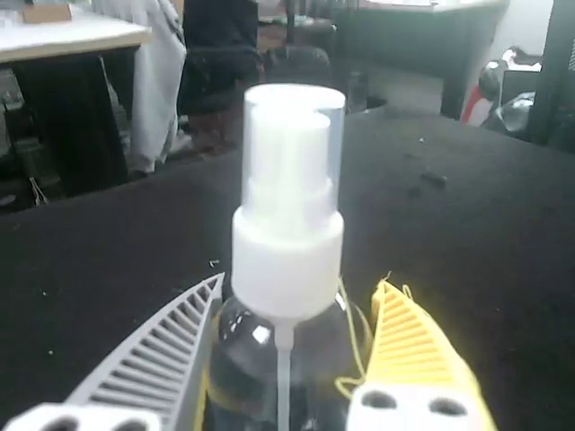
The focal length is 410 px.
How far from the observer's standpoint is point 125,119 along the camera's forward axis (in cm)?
184.6

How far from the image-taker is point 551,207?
305 mm

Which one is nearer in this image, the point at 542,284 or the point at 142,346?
the point at 142,346

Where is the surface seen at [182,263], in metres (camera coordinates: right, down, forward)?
(-0.060, 0.035, 0.263)

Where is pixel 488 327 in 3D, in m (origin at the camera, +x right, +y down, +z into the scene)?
(0.111, 0.061, 0.214)

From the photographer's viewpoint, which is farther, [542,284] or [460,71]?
[460,71]

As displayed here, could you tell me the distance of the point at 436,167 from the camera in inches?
14.25

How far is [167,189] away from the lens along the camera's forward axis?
1.126 ft

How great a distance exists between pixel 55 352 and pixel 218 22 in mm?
1780

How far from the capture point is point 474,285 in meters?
0.239

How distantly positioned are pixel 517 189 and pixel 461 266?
121 mm

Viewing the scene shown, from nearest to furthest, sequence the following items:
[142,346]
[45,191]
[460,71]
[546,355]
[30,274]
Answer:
[142,346]
[546,355]
[30,274]
[45,191]
[460,71]

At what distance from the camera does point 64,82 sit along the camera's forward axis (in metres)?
1.262

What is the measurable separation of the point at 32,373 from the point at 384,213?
0.237 metres

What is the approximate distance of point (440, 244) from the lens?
0.272m

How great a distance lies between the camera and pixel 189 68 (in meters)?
1.775

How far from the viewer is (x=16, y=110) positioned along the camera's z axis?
1.580 meters

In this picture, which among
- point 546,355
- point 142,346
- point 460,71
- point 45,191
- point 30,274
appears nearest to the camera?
point 142,346

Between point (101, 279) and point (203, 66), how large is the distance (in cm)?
169.1

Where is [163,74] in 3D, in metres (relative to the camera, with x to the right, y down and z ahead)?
(-0.442, -0.535, 1.614)

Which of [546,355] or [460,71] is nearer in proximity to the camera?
[546,355]

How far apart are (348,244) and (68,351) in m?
0.174

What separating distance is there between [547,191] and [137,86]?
1.545 m
